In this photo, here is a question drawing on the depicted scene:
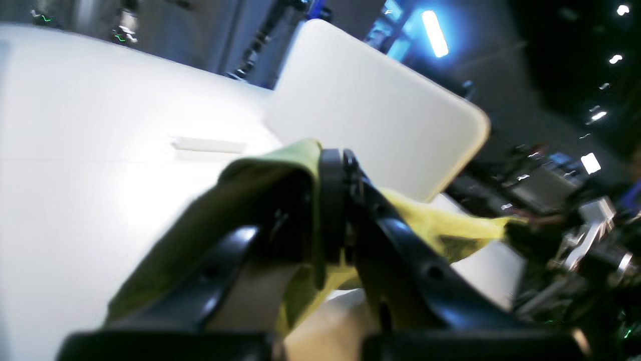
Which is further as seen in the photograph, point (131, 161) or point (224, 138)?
point (224, 138)

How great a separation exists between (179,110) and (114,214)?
1.641ft

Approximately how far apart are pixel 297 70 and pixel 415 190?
0.633 meters

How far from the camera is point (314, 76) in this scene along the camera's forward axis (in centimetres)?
99.1

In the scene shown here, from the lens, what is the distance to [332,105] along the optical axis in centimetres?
94.6

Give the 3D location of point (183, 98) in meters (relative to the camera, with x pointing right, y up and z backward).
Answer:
(-0.496, 0.296, -0.942)

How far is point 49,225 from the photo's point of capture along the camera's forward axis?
0.406 m

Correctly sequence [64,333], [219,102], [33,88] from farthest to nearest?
1. [219,102]
2. [33,88]
3. [64,333]

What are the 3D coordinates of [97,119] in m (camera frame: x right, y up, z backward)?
(-0.550, 0.154, -0.649)

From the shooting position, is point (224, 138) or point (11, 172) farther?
point (224, 138)

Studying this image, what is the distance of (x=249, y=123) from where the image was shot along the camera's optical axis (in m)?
1.051

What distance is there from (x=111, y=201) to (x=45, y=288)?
0.181 meters

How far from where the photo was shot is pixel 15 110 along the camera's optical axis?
1.793 ft

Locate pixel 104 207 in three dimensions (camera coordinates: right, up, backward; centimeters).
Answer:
(-39.1, -4.2, -47.6)

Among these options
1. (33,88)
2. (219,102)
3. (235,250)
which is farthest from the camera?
(219,102)

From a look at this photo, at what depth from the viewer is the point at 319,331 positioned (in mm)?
485

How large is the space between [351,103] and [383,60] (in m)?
0.157

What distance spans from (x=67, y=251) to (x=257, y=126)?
76.2cm

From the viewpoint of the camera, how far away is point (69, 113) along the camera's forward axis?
620mm

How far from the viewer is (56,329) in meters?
0.316

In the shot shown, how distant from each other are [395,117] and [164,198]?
63.9 cm

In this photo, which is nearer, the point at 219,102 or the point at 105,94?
the point at 105,94

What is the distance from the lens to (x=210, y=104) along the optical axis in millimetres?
1017
